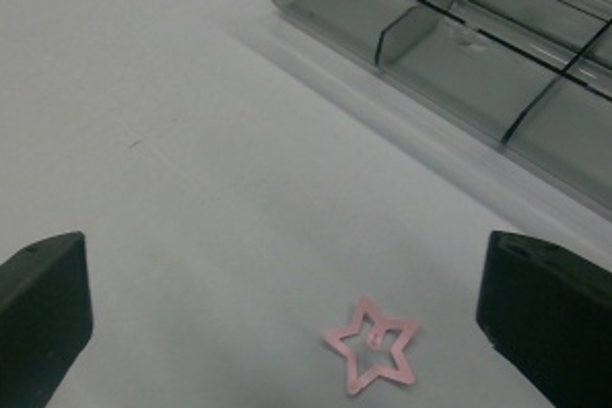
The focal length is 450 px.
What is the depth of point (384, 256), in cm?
15.7
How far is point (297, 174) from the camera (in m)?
0.17
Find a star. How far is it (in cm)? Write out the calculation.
Position in the image: (400, 374)
Endpoints: (364, 297), (379, 376)
Apparent size = √((379 - 364)² + (376 - 297)²) = 80 px
True size ≈ 2.5 cm
Distance = focal length × true size / apparent size = 450 × 2.5 / 80 = 14.1 cm
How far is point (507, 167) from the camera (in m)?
0.17
